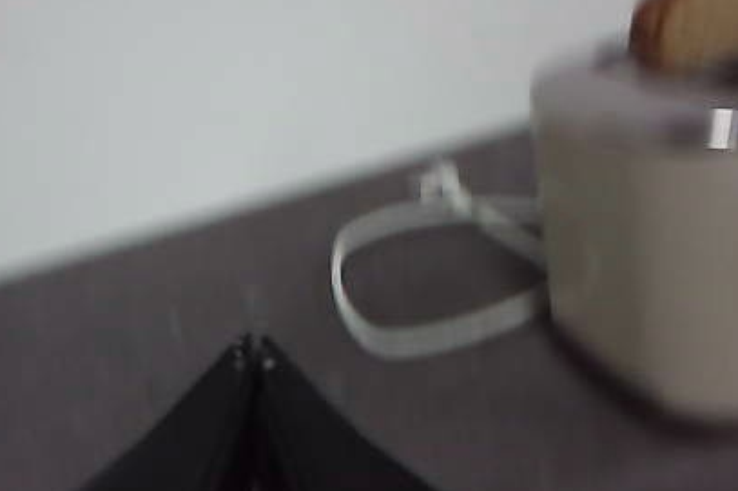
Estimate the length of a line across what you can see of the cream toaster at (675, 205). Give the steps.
True span ≈ 16.7 cm
Endpoints: (675, 77), (675, 412)
Apparent span = 412 − 77 = 335 px
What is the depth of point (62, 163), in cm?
79.7
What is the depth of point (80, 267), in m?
0.796
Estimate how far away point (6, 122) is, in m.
0.771
